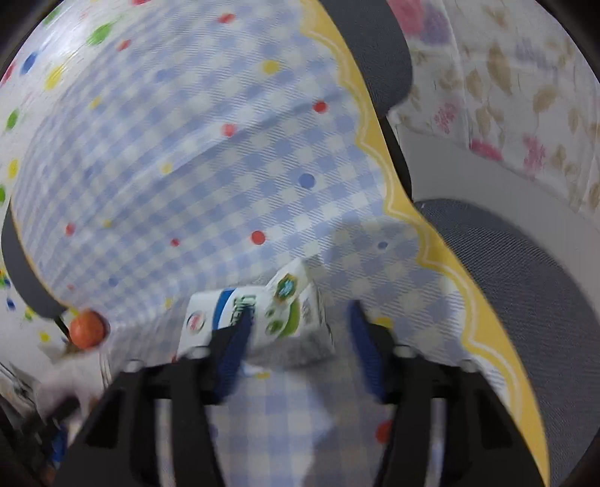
### what depth is the spot at pixel (137, 341) at
23.6 centimetres

### Has the spot at pixel (257, 302) got more than 10 centimetres of space between it and the camera? Yes or no?
yes

### What's the camera's distance to the spot at pixel (399, 193)?
21.0 centimetres

### What's the distance to the spot at pixel (355, 60) from the camera position?
14.9 centimetres

